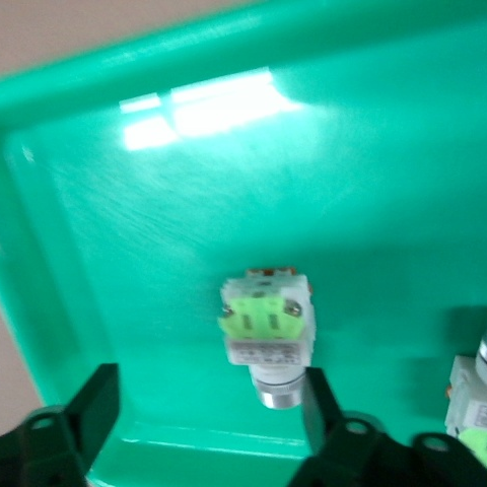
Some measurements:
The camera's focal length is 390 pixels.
the green tray at (x=364, y=144) side relative to gripper (left/right) ... Right
in-hand camera vertical offset from the gripper's centerline to the green tray at (x=364, y=144) ... Up 4.1 inches
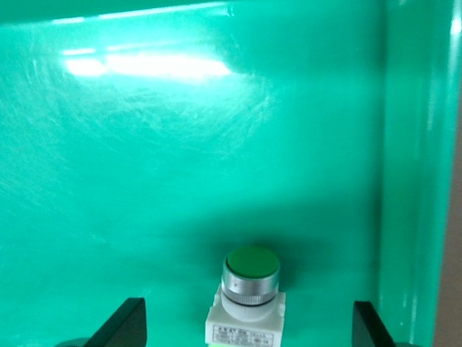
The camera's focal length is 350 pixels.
the green tray at (x=179, y=116) side relative to gripper (left/right) ... Left
in-hand camera vertical offset from the gripper's centerline to the green tray at (x=179, y=116) ... Up 3.7 inches
